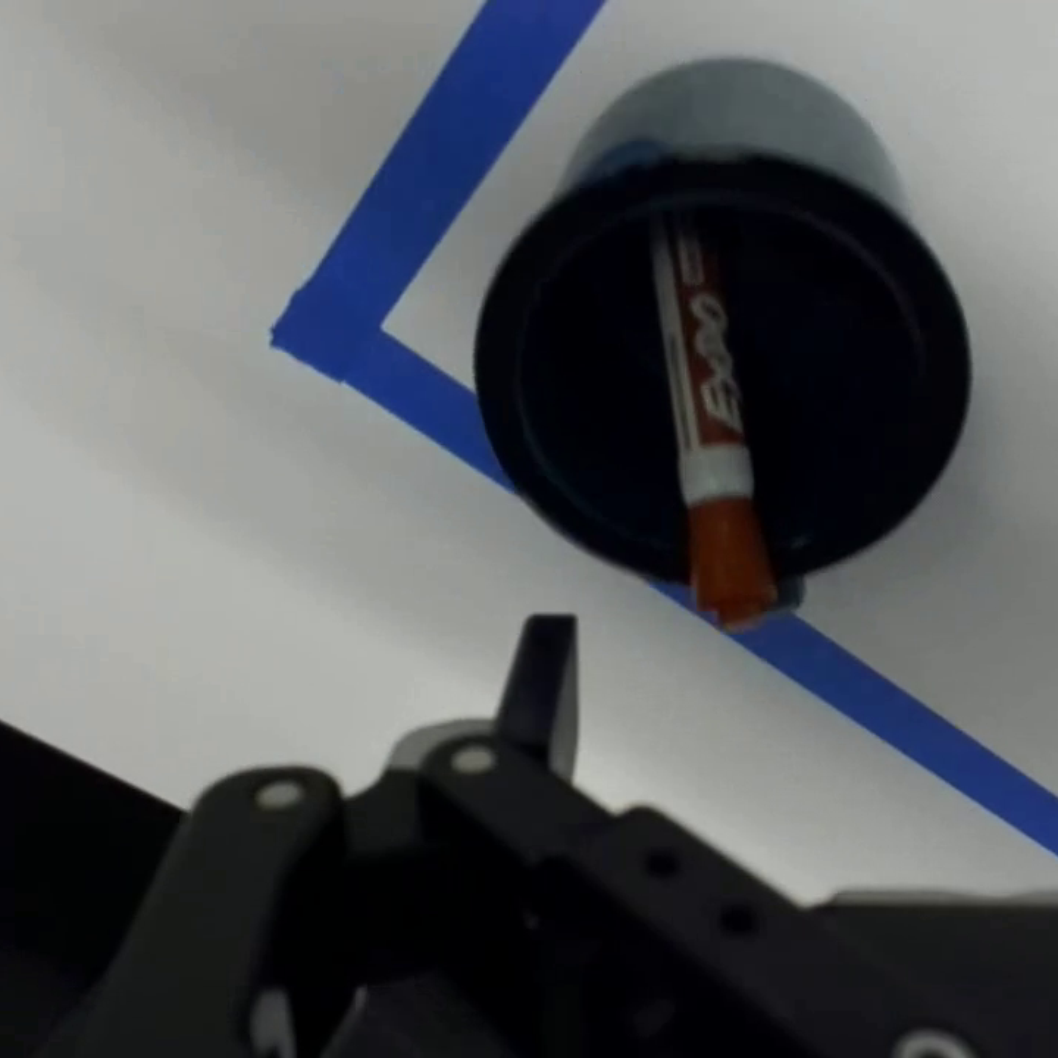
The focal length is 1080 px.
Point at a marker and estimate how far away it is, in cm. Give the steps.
Position in the image: (709, 384)
Edges: (667, 231), (741, 627)
Span in pixels = √((741 - 667)² + (627 - 231)²) = 403 px
Physical span ≈ 9.3 cm
Depth = focal length × physical span / span in pixels = 1080 × 9.3 / 403 = 24.9 cm
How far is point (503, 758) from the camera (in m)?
0.115
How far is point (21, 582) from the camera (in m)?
0.393
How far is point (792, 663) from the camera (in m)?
0.391
